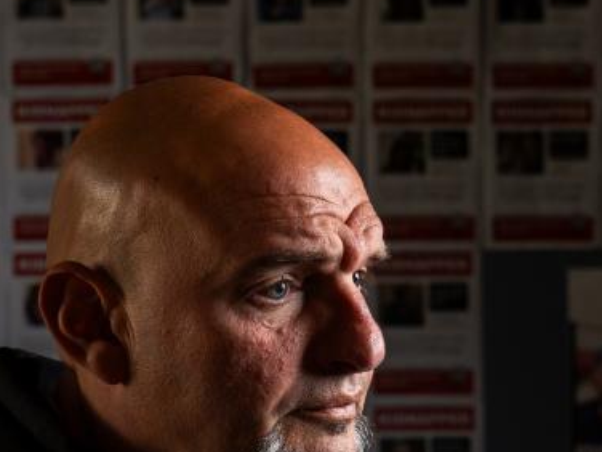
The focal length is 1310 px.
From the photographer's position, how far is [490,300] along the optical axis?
7.26 feet

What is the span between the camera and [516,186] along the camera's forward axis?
2.23 metres

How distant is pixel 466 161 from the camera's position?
87.8 inches

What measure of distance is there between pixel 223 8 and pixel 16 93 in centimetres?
37

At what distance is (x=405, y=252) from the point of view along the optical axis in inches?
86.9

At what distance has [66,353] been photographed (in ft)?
3.61

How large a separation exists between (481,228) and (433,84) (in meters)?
0.26

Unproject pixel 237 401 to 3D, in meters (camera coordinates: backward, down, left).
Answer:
(-1.03, 0.14, 0.05)

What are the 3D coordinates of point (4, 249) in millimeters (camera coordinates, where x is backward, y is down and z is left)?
(-2184, 39, 496)

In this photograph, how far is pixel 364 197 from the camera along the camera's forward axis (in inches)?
43.5

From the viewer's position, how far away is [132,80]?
2.22 meters

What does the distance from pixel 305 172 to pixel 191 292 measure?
0.13 meters

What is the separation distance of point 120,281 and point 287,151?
6.8 inches

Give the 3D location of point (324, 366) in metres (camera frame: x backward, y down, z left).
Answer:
(-1.05, 0.11, -0.02)

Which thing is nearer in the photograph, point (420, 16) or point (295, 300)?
point (295, 300)

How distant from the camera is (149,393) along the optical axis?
1.05 m

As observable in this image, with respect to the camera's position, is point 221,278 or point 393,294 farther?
point 393,294

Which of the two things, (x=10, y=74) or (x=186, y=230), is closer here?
(x=186, y=230)

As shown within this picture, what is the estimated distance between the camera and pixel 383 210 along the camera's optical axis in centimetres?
221

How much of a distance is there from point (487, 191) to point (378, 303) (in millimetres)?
261

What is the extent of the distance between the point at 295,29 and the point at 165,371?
1.27m
